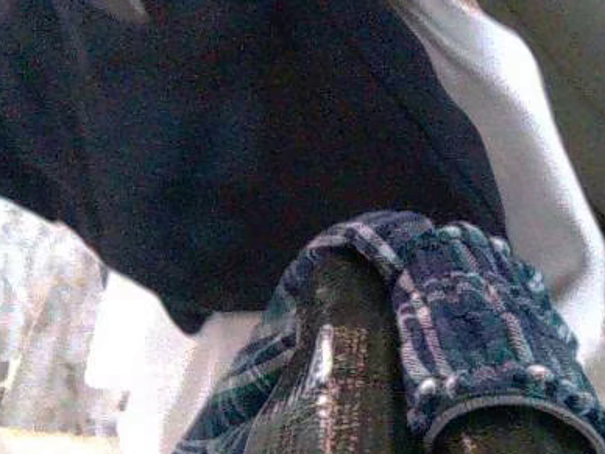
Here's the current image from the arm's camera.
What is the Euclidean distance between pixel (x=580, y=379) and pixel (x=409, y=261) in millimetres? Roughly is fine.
24 mm.
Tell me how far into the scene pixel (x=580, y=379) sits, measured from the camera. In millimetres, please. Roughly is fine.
60 mm.
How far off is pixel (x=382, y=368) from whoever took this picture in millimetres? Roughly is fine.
66 mm.
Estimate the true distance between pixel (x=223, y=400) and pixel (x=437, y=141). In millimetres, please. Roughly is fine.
85 mm.
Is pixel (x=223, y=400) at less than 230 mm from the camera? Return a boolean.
True
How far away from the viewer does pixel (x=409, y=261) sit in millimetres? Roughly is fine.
77 mm.
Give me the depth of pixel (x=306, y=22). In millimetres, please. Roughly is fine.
166 mm.
